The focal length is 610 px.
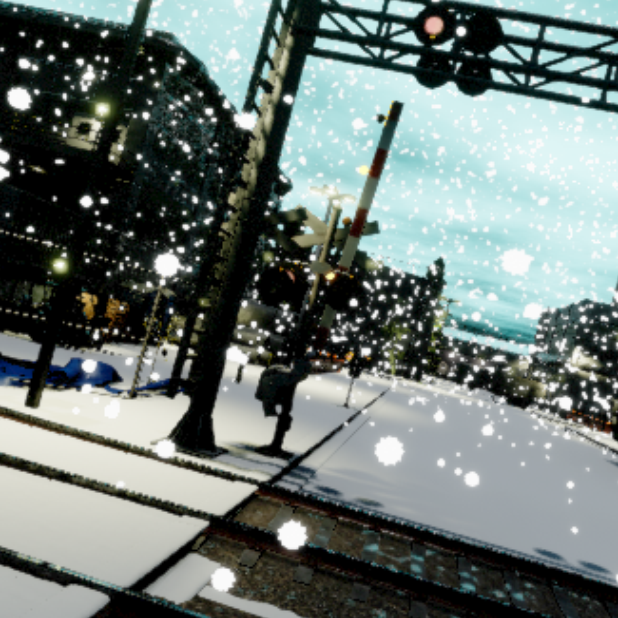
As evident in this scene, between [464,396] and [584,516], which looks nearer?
[584,516]

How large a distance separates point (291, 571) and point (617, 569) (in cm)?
708

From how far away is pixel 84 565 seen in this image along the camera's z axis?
5.63 metres

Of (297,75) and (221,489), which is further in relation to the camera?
(297,75)

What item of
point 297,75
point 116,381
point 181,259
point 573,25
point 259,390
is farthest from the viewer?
point 181,259

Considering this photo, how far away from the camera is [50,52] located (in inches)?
1240

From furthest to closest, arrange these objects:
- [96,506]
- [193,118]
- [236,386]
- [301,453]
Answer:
[193,118], [236,386], [301,453], [96,506]

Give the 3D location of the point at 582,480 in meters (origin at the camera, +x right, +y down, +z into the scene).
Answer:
(10.09, 6.29, 21.67)

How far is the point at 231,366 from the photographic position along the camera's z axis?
31.8 meters

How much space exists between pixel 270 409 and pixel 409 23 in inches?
308

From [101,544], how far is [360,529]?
13.8 feet

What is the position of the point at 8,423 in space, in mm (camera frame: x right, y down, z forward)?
(-4673, 1795, 9932)

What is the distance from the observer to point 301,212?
11.7m

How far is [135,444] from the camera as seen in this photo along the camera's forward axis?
1049cm

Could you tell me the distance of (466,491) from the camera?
1450cm

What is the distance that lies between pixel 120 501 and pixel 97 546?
1428 millimetres

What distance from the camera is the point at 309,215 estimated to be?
41.4ft

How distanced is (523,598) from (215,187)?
35318 millimetres

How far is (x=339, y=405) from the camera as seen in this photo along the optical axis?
24.0m

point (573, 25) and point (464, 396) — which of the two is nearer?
point (573, 25)

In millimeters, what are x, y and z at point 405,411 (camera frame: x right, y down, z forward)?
(5174, 5396, 31619)

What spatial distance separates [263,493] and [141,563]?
3690mm

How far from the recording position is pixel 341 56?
11.5m
